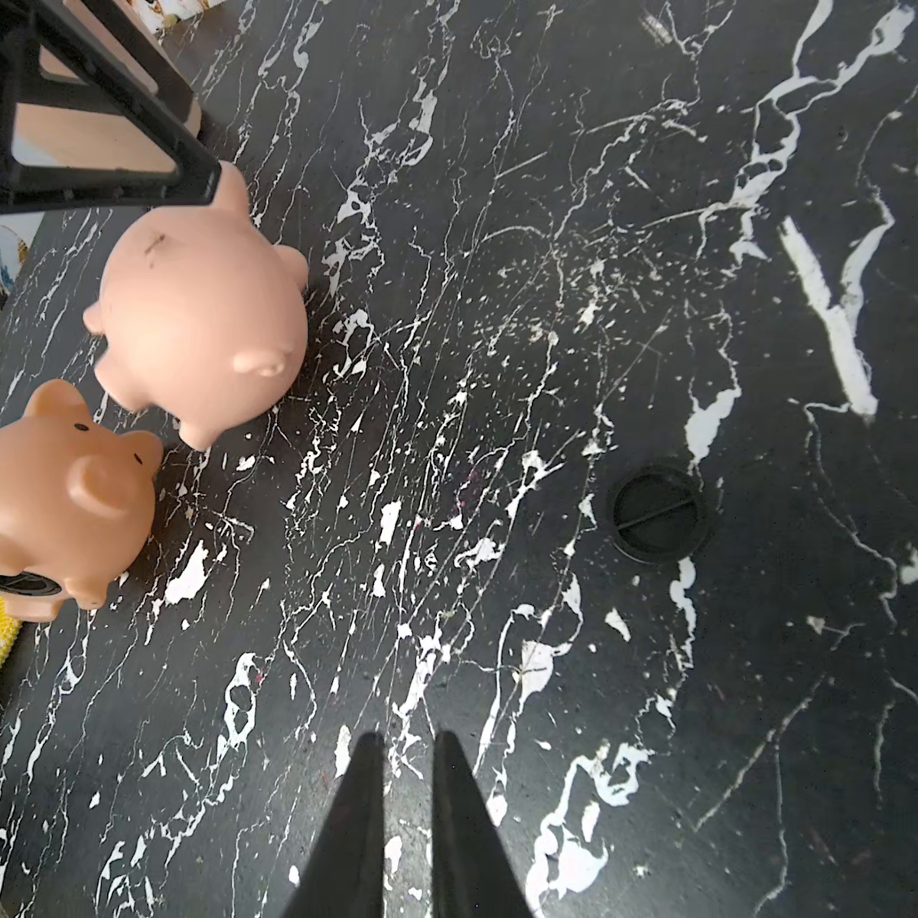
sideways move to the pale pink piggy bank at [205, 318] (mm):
left 100
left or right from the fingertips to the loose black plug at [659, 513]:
right
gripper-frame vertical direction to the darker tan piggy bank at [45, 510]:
down
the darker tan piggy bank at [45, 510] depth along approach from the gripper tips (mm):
171
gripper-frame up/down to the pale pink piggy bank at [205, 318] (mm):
up 36
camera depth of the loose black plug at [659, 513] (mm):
194
